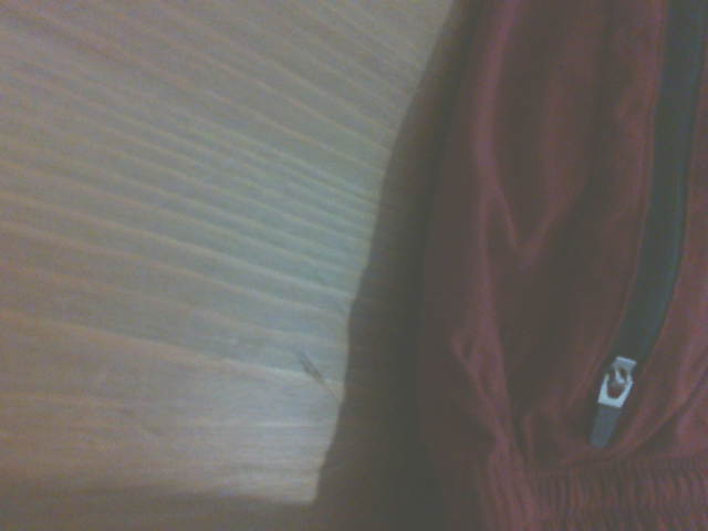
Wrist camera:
Query: From this vantage point, how far off is pixel (127, 210)?
Result: I'd say 10.3 cm.
Query: the depth at pixel (441, 20)?
Result: 15.1 cm, roughly.
Query: How far is pixel (441, 20) located from pixel (417, 45)?
Result: ~1.1 cm
Query: How far does the camera sit from pixel (349, 320)?
Result: Looks like 13.5 cm.
